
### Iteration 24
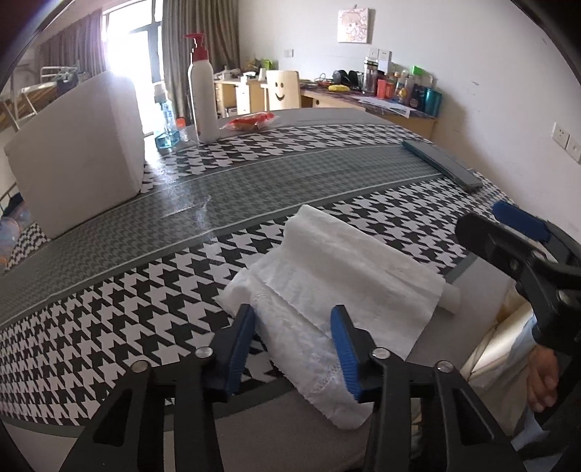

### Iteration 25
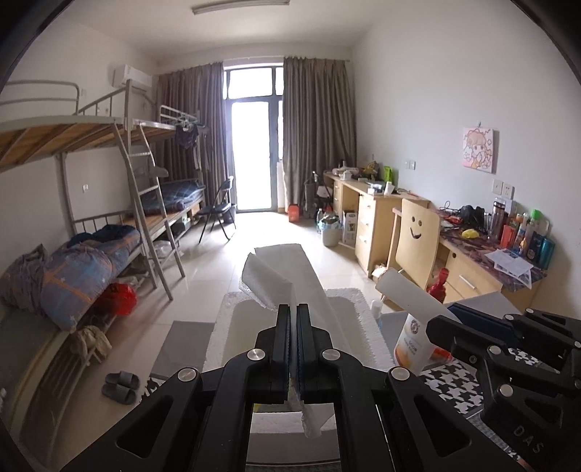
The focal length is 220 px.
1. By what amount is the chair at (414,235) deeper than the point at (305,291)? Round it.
38 in
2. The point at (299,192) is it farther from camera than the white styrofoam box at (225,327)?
Yes
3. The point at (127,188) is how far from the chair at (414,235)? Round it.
135 in
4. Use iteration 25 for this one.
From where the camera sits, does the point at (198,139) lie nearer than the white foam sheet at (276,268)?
No
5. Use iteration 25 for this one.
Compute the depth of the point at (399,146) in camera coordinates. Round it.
80 in
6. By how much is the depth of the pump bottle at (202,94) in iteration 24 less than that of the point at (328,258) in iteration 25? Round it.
81 in
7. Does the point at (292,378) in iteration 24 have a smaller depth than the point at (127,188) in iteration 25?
Yes
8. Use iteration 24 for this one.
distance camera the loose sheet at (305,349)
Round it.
4 in
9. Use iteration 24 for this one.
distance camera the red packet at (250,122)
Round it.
13 in
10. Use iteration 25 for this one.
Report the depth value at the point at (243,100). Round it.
118 in
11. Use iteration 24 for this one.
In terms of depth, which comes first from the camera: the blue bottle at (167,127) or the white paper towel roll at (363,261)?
The white paper towel roll
